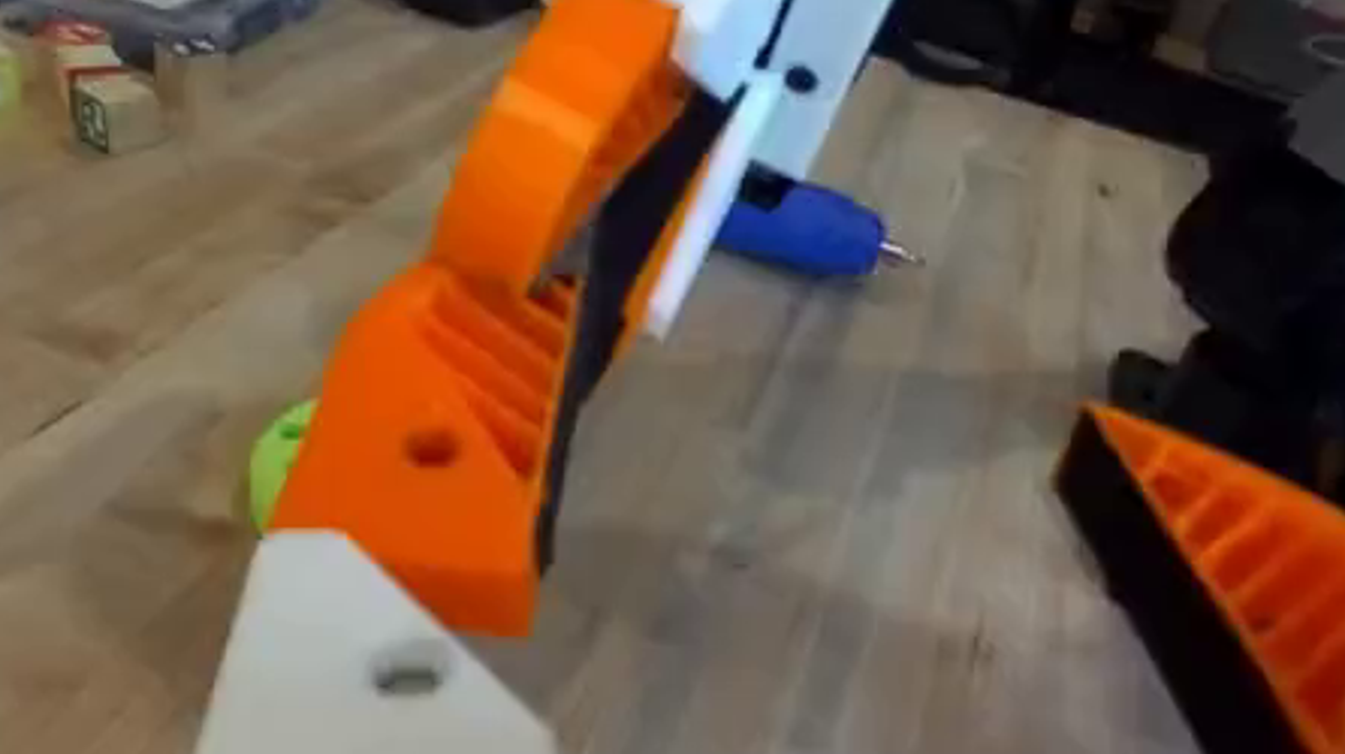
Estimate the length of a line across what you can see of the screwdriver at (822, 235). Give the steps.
Real span ≈ 4.5 cm
Endpoints: (810, 276), (836, 192)
Apparent span = √((836 - 810)² + (276 - 192)²) = 88 px
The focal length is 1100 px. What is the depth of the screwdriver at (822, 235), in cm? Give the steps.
Depth = focal length · real span / apparent span = 1100 · 4.5 / 88 = 56.2 cm
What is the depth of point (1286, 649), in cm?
12.6
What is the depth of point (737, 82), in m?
0.24
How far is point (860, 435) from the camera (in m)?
0.48
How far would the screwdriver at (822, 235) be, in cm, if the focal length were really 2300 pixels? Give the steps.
Depth = focal length · real span / apparent span = 2300 · 4.5 / 88 = 117.6 cm
